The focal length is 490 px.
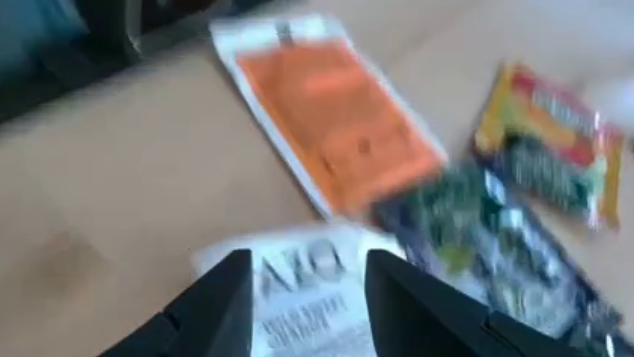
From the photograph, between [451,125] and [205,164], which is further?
[451,125]

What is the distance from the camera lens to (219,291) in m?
0.080

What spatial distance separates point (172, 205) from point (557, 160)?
0.558ft

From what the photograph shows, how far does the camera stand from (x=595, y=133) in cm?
24.9

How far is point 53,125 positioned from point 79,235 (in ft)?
0.124

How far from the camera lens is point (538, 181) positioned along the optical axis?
8.26 inches

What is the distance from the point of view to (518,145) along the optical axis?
0.219 meters

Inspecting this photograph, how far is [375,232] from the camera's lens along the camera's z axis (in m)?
0.160

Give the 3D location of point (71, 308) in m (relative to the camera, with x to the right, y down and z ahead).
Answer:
(-0.060, 0.032, 0.114)

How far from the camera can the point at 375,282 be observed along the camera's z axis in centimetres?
10.0

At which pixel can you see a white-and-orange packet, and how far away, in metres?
(307, 329), 0.127 metres

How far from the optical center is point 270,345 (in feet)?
0.393

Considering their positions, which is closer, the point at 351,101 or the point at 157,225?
the point at 157,225

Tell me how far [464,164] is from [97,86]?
0.139 metres

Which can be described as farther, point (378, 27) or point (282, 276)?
point (378, 27)

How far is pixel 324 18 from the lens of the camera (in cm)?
22.1

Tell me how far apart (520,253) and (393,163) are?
55mm

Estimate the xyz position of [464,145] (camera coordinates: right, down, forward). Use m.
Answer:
(0.060, -0.013, 0.207)
